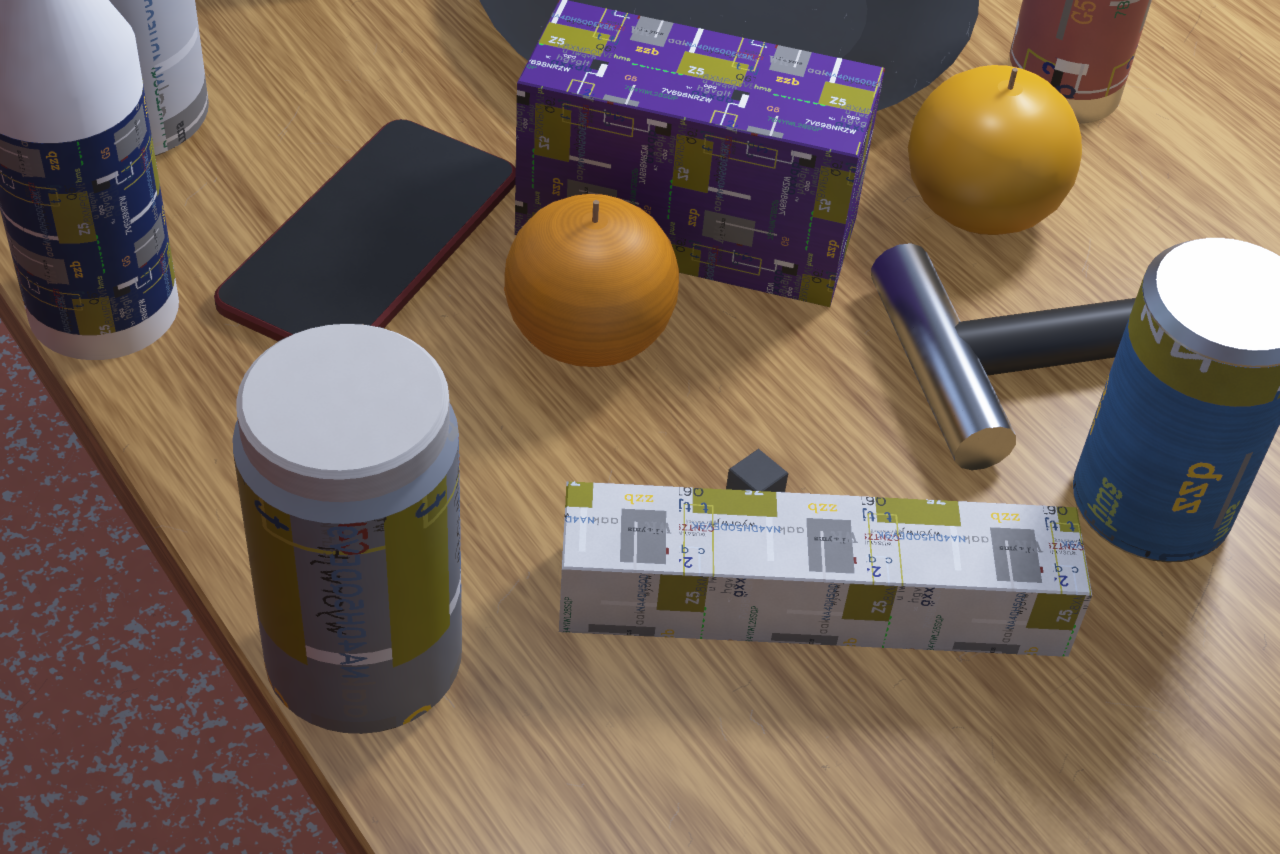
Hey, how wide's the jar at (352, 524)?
7 centimeters
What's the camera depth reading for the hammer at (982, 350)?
Approximately 82 centimeters.
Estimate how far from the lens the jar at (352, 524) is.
Looks like 60 centimeters.
